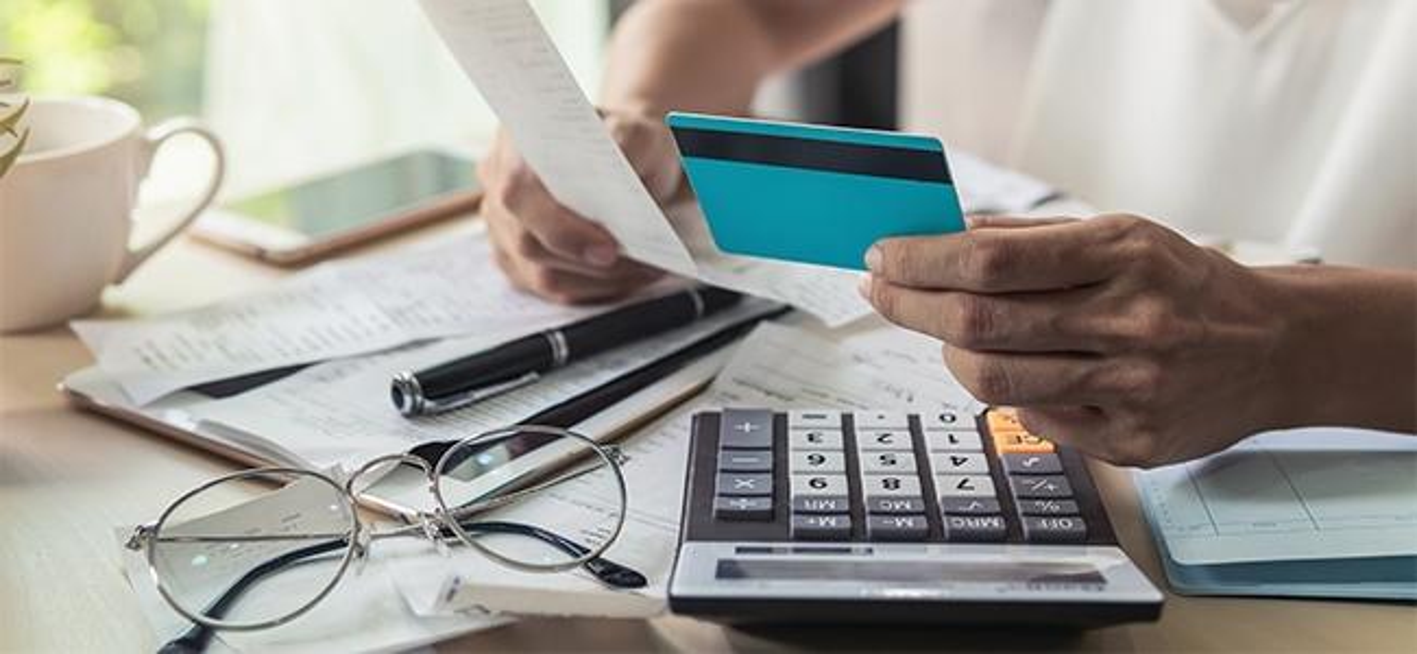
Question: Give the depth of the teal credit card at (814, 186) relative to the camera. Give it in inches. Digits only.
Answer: 30

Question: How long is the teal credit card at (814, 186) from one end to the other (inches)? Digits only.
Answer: 3

